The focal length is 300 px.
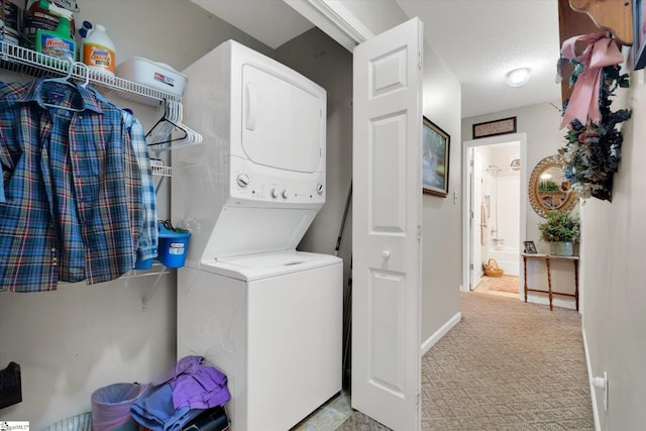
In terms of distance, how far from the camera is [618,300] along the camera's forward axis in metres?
1.06

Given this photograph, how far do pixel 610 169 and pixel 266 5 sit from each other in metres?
2.01

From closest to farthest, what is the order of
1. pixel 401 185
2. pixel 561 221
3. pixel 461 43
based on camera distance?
pixel 401 185
pixel 461 43
pixel 561 221

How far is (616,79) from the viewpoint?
33.9 inches

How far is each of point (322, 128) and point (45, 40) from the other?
1.33m

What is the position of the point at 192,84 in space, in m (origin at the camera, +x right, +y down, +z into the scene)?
(-0.73, -0.73, 1.67)

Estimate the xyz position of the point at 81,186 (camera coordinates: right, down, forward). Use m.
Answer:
(-0.94, -0.11, 1.17)

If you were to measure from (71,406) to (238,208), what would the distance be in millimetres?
1263

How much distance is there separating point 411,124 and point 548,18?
1.70 m

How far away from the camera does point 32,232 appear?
108cm

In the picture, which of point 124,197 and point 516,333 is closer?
point 124,197

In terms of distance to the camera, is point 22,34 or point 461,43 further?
point 461,43

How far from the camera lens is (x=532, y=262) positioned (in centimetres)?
395

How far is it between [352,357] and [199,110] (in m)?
1.64

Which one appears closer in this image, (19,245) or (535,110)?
(19,245)

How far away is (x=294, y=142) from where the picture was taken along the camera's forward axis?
1733 millimetres

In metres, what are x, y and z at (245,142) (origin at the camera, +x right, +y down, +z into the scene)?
(-0.38, -0.36, 1.49)

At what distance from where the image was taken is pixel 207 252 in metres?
1.57

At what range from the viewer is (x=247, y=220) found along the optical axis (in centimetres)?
163

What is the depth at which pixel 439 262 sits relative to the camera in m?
2.79

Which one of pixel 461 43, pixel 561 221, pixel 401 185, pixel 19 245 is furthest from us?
pixel 561 221

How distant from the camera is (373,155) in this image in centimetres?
167

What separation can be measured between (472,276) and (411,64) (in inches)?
155
